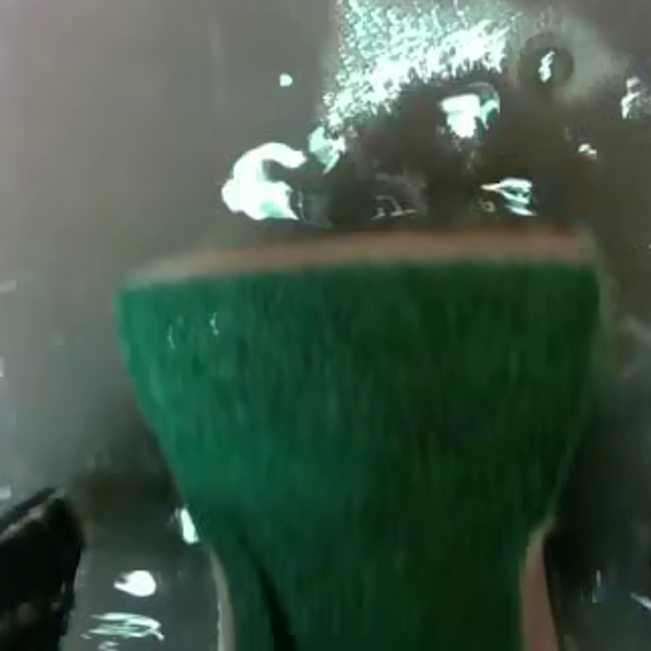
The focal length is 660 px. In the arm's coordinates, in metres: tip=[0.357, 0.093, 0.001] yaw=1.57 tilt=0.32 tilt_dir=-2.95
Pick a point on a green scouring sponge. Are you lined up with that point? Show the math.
Green scouring sponge: pixel (361, 432)
Spot straight below the gripper: (363, 525)
Offset right in the image ~ 0.000 m
Offset up in the image ~ 0.015 m
Image right, in the arm's axes = (cos(yaw), sin(yaw)) = (cos(1.57), sin(1.57)) = (0.001, 1.000)
Image up, in the arm's axes = (-sin(yaw), cos(yaw)) = (-1.000, 0.001)
Move = offset right * image right + offset up * image up = 0.000 * (0.001, 1.000) + 0.015 * (-1.000, 0.001) = (-0.015, 0.000) m
New position = tip + move = (0.357, 0.093) + (-0.015, 0.000) = (0.342, 0.093) m
Length of the move = sqrt((-0.015)**2 + 0.000**2) = 0.015 m
Lined up (within 0.02 m)? 0.015 < 0.02, so yes
